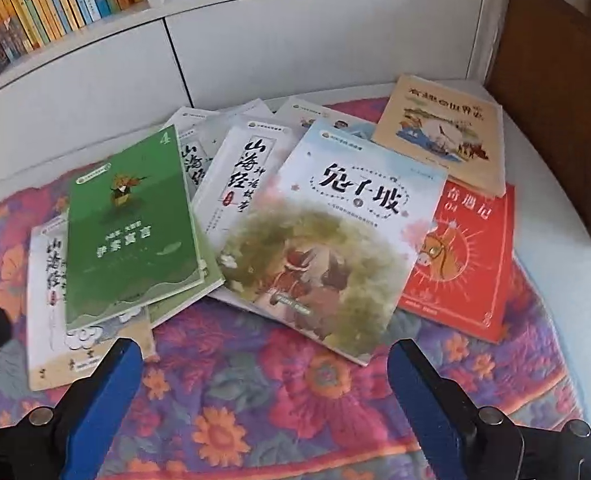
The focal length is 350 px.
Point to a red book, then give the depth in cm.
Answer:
[462,268], 31.9 cm

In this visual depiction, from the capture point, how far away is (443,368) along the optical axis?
0.273m

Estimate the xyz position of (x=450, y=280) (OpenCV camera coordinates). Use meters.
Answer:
(0.151, 0.038, 0.313)

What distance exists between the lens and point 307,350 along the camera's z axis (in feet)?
0.955

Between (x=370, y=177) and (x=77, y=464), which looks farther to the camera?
(x=370, y=177)

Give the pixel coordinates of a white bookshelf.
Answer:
(202, 3)

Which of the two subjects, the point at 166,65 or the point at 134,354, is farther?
the point at 166,65

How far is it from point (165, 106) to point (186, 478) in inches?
19.42

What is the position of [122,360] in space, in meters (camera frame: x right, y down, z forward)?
(-0.055, 0.039, 0.097)

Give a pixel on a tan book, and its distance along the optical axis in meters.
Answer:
[442,132], 0.420 meters

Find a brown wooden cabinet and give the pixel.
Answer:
(569, 87)

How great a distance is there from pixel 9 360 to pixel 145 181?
0.901 ft

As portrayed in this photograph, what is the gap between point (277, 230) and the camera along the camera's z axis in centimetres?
33.2

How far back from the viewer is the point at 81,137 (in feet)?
1.563

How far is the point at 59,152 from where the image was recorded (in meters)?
0.484

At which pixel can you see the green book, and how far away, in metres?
[132,228], 0.339 metres

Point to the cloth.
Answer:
(259,426)

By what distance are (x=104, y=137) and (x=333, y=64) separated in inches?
15.23

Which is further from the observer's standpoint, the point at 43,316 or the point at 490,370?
the point at 43,316

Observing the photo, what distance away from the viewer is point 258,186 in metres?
0.358

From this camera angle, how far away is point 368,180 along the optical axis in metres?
0.356

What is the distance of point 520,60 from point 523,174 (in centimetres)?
19.6

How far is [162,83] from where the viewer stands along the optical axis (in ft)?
1.482
